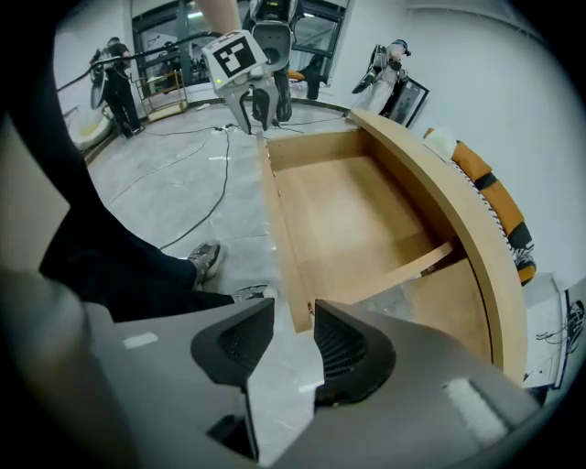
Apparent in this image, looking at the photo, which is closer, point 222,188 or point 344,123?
point 222,188

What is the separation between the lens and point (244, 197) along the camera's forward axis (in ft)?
2.109

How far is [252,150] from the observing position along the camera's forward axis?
2.839 feet

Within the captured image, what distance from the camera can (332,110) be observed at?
2022 millimetres

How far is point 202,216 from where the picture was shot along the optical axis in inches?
22.06

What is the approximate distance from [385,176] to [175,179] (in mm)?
1035

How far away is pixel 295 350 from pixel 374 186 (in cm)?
50.9

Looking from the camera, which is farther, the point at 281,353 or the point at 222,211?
the point at 222,211

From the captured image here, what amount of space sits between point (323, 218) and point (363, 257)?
0.081 m

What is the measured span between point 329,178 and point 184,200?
721 millimetres

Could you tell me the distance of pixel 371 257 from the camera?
174mm

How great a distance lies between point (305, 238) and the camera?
0.192 meters

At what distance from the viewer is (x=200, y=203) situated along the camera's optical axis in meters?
0.592

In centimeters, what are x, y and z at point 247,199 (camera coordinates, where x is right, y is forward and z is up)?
(-23.0, 64.1, 16.2)

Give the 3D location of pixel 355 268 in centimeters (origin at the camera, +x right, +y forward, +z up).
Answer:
(7.8, 16.8, -4.7)

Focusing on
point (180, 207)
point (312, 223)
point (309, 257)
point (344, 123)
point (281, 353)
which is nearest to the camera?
point (309, 257)

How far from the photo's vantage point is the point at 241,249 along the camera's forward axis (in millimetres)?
514
